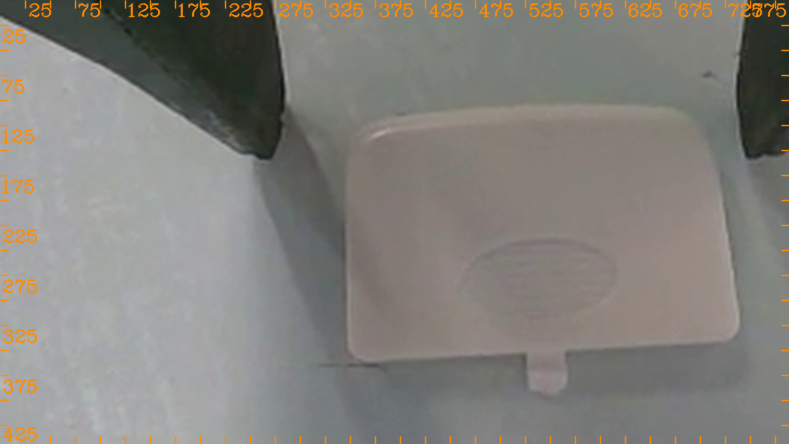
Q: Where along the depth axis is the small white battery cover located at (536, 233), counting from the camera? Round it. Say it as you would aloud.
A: fourteen centimetres
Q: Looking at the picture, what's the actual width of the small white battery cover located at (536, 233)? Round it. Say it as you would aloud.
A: five centimetres
